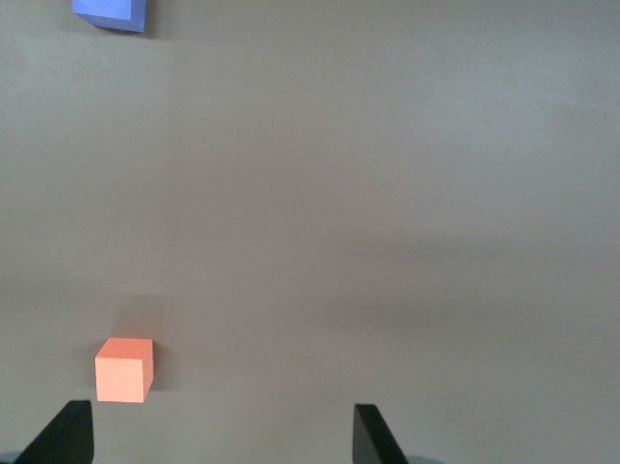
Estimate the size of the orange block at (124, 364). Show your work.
Real span ≈ 8.4 cm
Edges: (124, 338), (124, 402)
Span in the image = 402 - 338 = 64 px
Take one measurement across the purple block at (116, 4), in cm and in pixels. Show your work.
Real span ≈ 7.7 cm
Edges: (72, 4), (146, 4)
Span in the image = 146 - 72 = 74 px
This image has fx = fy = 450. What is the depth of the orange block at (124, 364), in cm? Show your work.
Distance from the camera = focal length × real span / span in the image = 450 × 8.4 / 64 = 59.1 cm
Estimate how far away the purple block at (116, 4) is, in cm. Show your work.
Distance from the camera = focal length × real span / span in the image = 450 × 7.7 / 74 = 46.8 cm
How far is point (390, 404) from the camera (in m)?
0.64
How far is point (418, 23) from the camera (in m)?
0.51
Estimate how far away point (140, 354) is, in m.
0.57
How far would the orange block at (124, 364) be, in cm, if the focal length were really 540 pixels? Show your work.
Distance from the camera = focal length × real span / span in the image = 540 × 8.4 / 64 = 70.9 cm
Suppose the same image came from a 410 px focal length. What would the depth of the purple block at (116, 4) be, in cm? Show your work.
Distance from the camera = focal length × real span / span in the image = 410 × 7.7 / 74 = 42.7 cm
